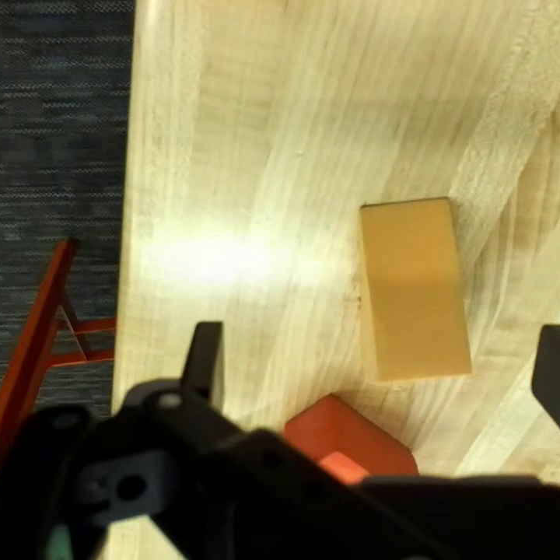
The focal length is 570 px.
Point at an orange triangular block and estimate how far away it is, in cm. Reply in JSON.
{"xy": [420, 295], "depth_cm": 23.2}
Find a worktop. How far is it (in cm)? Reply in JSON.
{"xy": [277, 117], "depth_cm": 22.0}
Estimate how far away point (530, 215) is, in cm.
24.4
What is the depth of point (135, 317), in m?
0.278
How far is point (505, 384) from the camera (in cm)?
30.6
